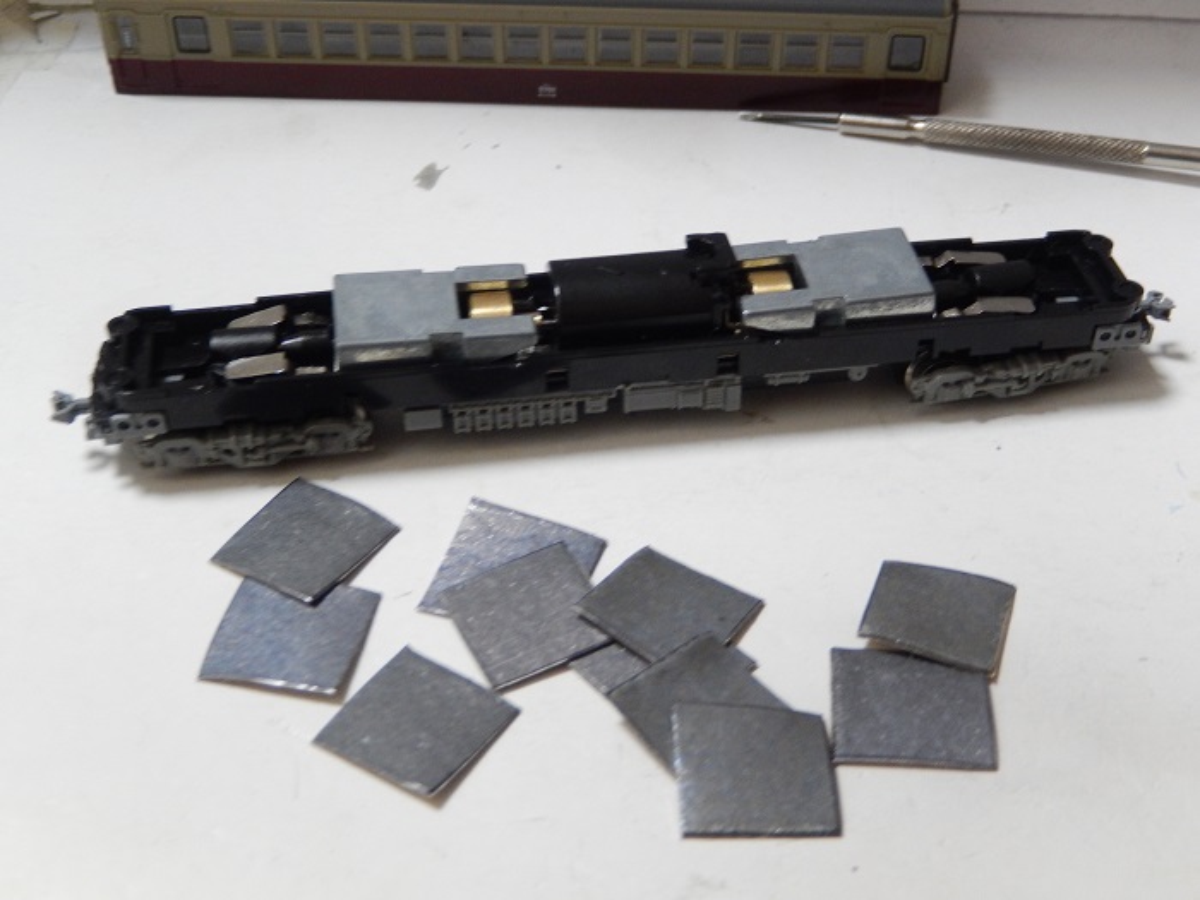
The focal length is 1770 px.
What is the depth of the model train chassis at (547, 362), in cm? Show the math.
Opposite edges: (55, 404), (1171, 299)
True size: about 13.1 cm
Apparent size = sqrt((1171 - 55)^2 + (404 - 299)^2) = 1121 px
Depth = focal length * true size / apparent size = 1770 * 13.1 / 1121 = 20.7 cm
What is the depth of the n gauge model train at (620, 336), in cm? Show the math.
Opposite edges: (68, 405), (1172, 301)
True size: about 12.9 cm
Apparent size = sqrt((1172 - 68)^2 + (405 - 301)^2) = 1109 px
Depth = focal length * true size / apparent size = 1770 * 12.9 / 1109 = 20.6 cm
